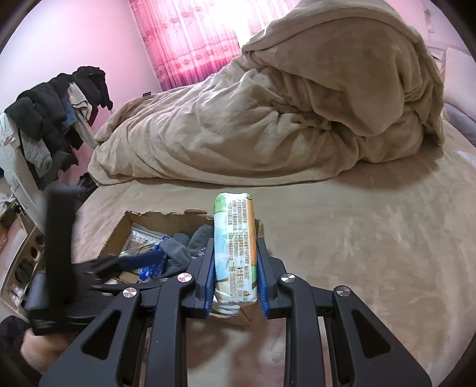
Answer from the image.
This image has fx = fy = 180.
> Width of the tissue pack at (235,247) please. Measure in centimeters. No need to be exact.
2 cm
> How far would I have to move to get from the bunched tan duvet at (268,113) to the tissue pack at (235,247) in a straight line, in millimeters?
300 mm
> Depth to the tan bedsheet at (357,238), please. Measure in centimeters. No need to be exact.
22 cm
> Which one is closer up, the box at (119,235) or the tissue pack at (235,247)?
The tissue pack
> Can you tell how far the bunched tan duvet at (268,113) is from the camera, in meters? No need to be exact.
0.32 m
